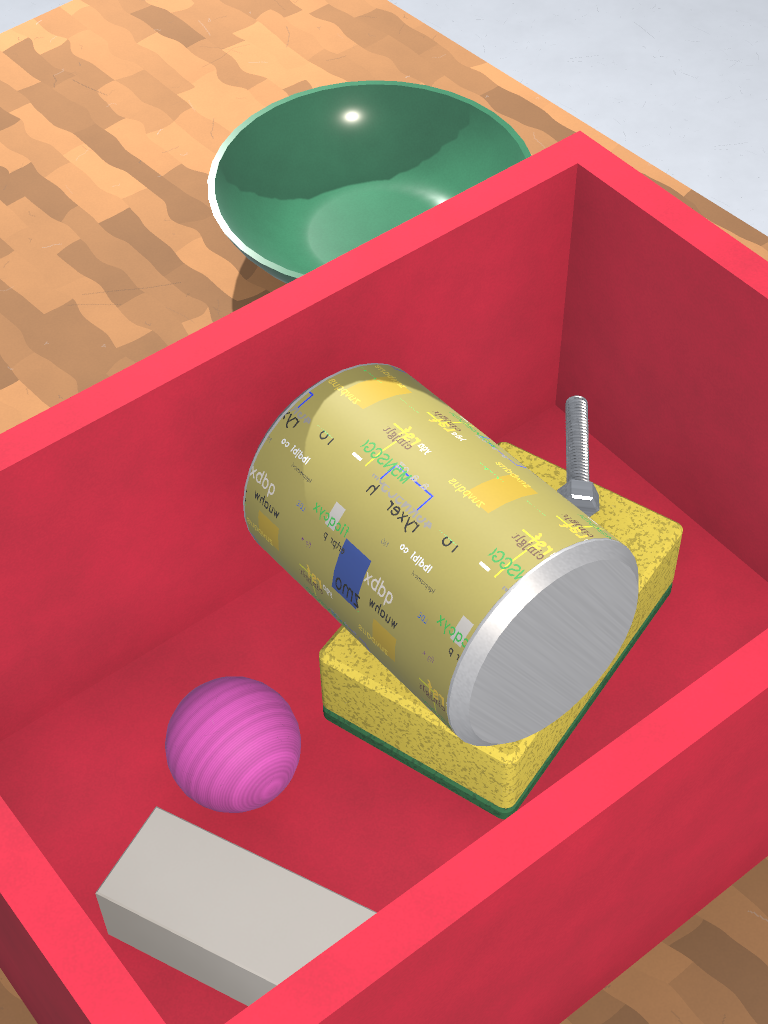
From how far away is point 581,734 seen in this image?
0.543 m

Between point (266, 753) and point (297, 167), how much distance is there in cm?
32.0

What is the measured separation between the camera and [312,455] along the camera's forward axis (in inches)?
19.46

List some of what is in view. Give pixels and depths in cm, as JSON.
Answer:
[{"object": "bowl", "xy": [349, 168], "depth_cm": 73.3}, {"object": "block", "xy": [219, 909], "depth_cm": 47.4}]

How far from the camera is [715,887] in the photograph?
1.640 ft

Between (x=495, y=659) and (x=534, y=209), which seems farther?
(x=534, y=209)

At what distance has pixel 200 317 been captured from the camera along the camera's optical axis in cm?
68.1

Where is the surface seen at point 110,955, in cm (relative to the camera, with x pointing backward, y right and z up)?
(-37.0, -6.2, -10.0)

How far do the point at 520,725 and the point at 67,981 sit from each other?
16.9 centimetres

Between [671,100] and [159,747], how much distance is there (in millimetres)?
1445

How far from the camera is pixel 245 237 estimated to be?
0.685 meters

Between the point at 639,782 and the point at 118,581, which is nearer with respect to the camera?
the point at 639,782

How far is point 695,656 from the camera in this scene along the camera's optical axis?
56.3 centimetres

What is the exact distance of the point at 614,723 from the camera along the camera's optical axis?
1.791ft

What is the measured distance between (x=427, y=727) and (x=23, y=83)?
1.425 feet

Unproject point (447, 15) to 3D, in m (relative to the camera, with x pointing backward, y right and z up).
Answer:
(-1.939, 0.075, 0.588)

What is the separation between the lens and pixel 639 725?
16.04 inches
